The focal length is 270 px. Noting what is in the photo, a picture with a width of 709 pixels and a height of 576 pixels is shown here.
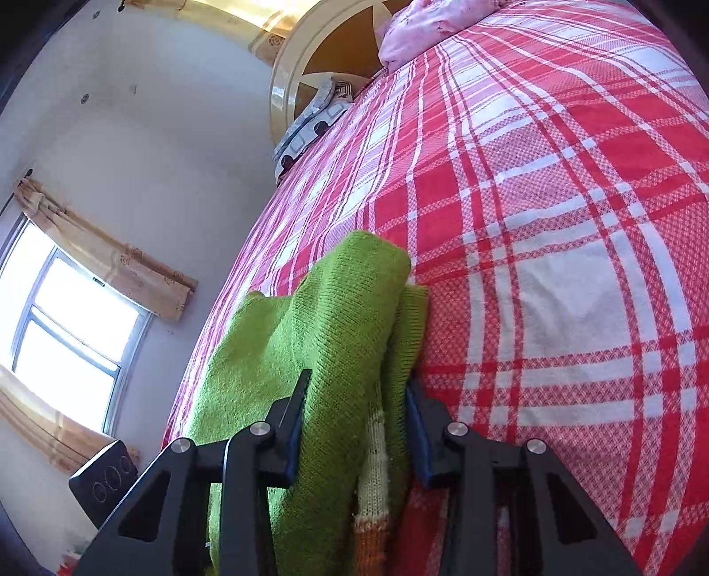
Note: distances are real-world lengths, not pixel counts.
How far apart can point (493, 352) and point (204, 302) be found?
184.7 centimetres

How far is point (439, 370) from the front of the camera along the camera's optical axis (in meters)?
0.106

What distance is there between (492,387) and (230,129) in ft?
7.004

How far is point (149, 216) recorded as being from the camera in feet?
4.636

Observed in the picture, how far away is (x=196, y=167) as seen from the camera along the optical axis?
1734 millimetres

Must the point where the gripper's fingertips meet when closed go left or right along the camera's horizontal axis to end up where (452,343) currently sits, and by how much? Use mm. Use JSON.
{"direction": "right", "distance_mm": 38}

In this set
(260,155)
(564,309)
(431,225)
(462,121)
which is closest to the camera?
(564,309)

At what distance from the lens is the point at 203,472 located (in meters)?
0.063

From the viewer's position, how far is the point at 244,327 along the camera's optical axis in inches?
8.59

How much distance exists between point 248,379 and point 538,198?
20.0cm

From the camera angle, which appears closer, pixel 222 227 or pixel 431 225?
pixel 431 225

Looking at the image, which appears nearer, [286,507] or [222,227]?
[286,507]

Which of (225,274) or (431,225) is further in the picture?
(225,274)

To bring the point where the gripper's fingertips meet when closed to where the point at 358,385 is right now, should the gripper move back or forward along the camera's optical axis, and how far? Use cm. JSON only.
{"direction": "back", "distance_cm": 3.5}

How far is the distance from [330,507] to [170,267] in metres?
1.861

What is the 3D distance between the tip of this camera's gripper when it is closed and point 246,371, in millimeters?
94

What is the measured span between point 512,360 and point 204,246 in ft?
6.516

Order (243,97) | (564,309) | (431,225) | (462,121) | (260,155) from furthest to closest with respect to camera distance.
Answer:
(260,155), (243,97), (462,121), (431,225), (564,309)

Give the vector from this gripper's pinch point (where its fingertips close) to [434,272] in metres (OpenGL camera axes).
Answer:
(0.038, 0.053, -0.003)

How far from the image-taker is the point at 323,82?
108.2cm

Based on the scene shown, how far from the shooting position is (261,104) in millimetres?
1310

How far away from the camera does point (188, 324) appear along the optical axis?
1.527m

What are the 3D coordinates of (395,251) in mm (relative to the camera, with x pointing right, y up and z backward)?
(18, 24, -122)

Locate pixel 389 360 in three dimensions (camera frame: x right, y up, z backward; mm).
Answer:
(13, -23, -110)

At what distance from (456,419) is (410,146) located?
243mm

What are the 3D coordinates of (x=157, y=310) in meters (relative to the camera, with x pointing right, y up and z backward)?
(-1.217, -0.035, -1.344)

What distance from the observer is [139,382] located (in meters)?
1.249
